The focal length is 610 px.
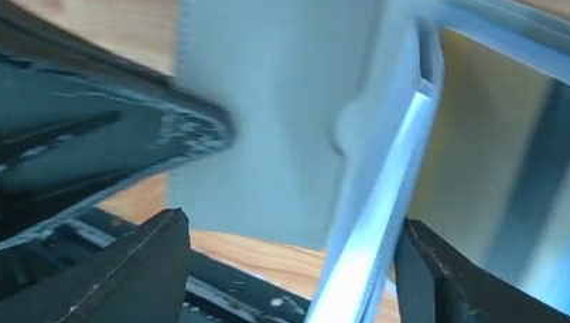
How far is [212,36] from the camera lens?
0.183m

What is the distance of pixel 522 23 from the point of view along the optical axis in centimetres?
15.5

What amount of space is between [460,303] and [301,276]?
0.164 meters

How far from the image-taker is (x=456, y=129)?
167 mm

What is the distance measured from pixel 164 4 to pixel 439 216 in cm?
15.0

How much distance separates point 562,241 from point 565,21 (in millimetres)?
55

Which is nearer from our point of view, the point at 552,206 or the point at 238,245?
the point at 552,206

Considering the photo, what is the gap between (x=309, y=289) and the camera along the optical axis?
0.247 m

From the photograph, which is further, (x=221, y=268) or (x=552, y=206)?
(x=221, y=268)

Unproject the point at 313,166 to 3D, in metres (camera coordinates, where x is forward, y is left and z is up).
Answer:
(0.204, -0.010, -0.002)

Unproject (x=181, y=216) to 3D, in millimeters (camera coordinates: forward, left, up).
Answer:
(145, 24, -13)

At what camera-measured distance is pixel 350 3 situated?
177 mm

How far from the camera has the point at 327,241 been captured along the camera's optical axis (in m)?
0.209

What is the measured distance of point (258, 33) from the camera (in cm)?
18.3

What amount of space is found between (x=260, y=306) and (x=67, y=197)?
0.121 metres

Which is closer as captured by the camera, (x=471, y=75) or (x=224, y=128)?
(x=471, y=75)

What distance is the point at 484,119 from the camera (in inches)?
6.30

